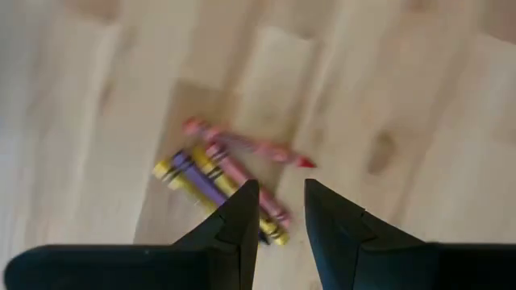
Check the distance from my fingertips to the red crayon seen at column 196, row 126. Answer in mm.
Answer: Approx. 91 mm.
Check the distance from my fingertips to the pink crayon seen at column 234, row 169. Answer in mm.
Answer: Approx. 75 mm.
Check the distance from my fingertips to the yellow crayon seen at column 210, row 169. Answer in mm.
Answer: Approx. 83 mm.
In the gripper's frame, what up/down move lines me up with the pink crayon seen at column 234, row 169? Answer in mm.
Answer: 20 mm down.
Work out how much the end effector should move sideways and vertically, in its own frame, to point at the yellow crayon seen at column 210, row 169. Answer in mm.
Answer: 44 mm left / 21 mm down.
